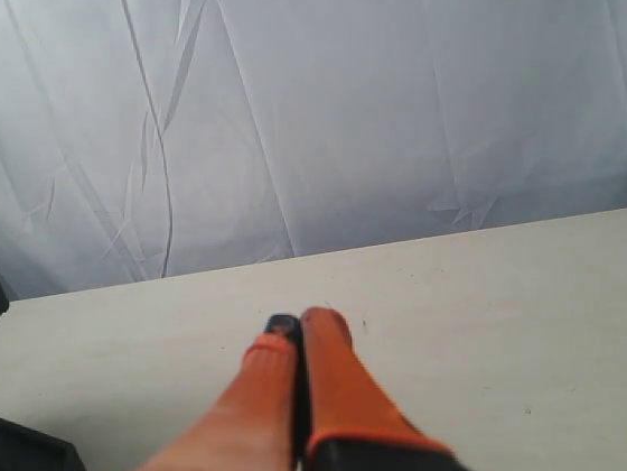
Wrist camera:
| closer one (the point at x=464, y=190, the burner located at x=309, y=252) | no burner in this image |
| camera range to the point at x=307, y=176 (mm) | 787 |
